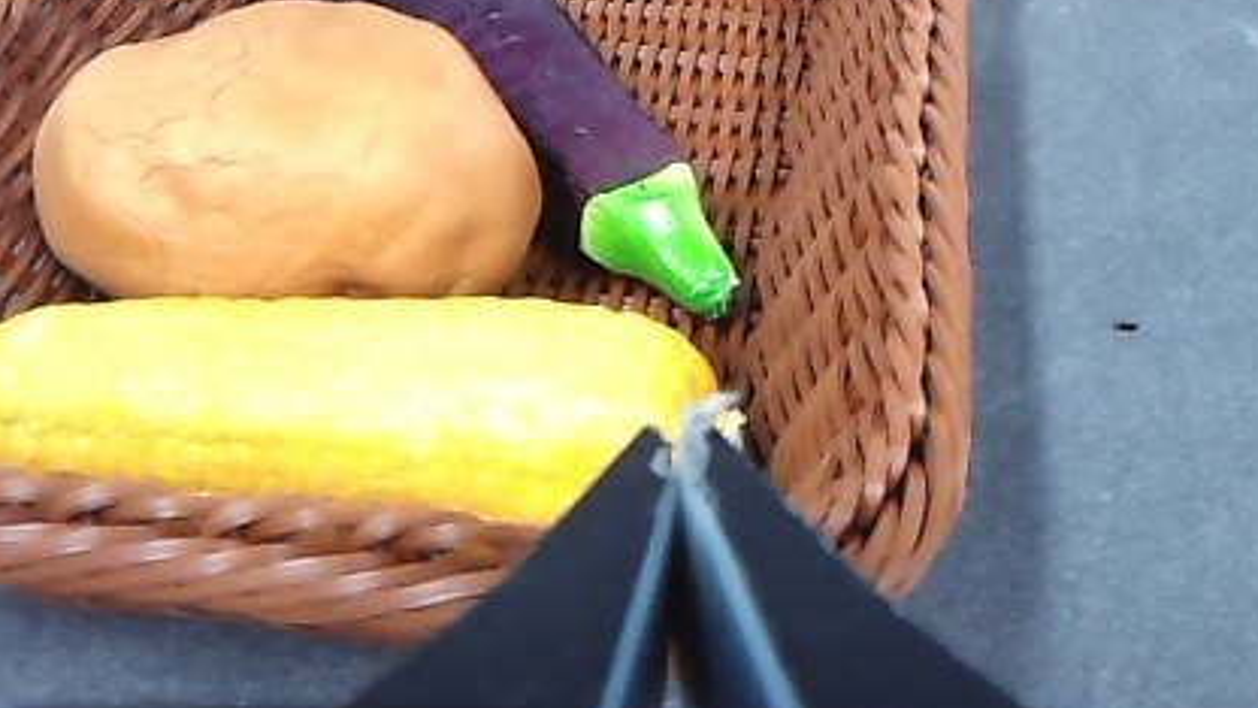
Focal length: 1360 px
From the camera, which is not to the right of the other, the potato or the corn?
the potato
Were the corn and the potato swapped, would the camera then see the potato to the left or right of the corn?
right
Tearing strips off a print of this image starting at its top, which of the potato or the corn is torn away first?
the potato
